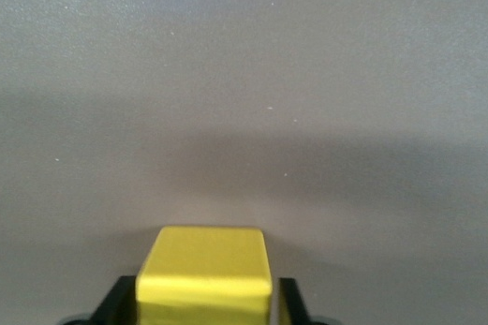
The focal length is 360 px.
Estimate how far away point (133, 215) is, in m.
0.175
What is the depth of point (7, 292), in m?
0.184
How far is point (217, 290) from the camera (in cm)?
13.1
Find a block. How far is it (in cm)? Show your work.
Pixel: (204, 314)
Edges: (136, 306), (270, 306)
Size in pixels = 270 - 136 = 134 px
Actual size ≈ 4.9 cm
Distance = focal length · actual size / size in pixels = 360 · 4.9 / 134 = 13.2 cm
